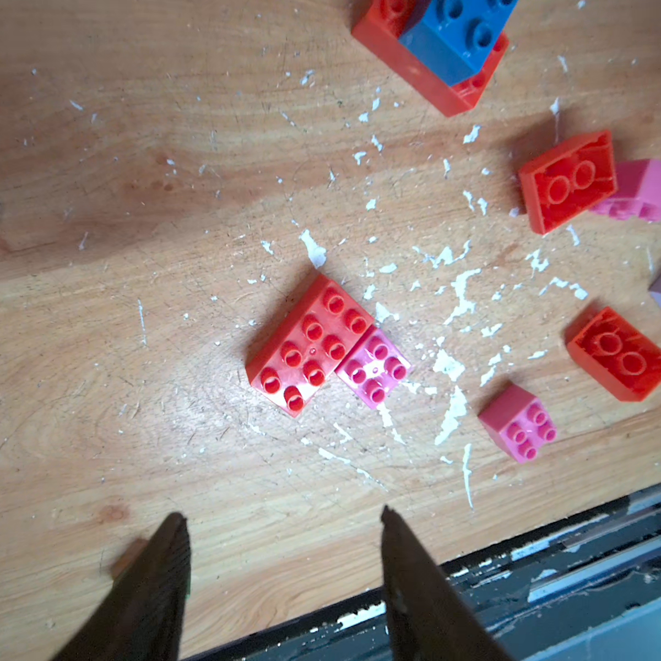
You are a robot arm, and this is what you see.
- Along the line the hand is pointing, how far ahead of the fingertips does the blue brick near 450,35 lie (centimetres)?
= 11.8
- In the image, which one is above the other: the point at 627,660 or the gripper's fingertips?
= the gripper's fingertips
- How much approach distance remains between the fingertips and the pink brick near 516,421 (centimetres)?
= 11.2
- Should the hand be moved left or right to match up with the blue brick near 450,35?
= right
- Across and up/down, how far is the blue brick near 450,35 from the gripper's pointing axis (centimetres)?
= 6.9 to the right; 11.6 up
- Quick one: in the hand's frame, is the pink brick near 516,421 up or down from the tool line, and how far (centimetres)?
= 6.4 down
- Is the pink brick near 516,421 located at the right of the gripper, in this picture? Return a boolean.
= true
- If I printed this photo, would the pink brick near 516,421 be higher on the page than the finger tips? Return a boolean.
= true
